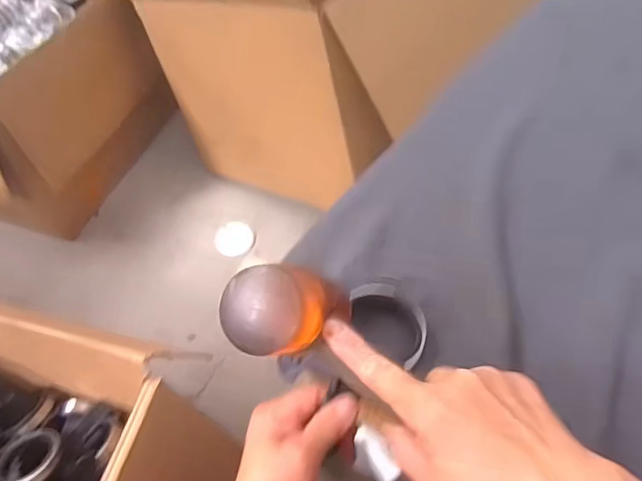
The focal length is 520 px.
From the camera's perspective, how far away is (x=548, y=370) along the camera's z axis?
38.4cm

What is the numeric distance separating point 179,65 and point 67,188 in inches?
12.37

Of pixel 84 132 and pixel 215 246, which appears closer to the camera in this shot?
pixel 84 132

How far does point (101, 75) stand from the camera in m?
0.964

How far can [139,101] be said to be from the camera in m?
1.100

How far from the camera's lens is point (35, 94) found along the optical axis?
0.855 meters

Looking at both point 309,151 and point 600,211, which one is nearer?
point 600,211

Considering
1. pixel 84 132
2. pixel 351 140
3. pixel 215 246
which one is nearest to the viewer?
pixel 351 140

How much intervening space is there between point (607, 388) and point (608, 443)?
0.040 meters

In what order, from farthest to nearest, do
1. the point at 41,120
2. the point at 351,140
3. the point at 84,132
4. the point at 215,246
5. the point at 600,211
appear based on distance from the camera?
the point at 215,246 → the point at 84,132 → the point at 41,120 → the point at 351,140 → the point at 600,211

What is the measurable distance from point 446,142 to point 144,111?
820 mm

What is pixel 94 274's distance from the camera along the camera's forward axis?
997 mm

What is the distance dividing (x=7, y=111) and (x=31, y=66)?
0.083m

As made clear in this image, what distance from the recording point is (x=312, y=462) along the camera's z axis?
13.31 inches

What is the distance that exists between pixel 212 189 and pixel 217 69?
320mm

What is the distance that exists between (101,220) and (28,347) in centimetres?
40.5

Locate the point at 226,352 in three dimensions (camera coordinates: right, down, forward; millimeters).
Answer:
(-167, 199, 919)

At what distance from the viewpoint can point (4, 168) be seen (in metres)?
0.888

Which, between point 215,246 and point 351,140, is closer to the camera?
point 351,140

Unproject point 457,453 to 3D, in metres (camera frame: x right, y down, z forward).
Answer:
(0.066, 0.104, 0.252)

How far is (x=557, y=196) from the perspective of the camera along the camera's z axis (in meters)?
0.474

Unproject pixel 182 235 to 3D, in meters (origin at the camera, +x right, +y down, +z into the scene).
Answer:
(-0.293, -0.010, 1.097)

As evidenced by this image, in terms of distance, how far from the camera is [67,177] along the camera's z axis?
969 mm
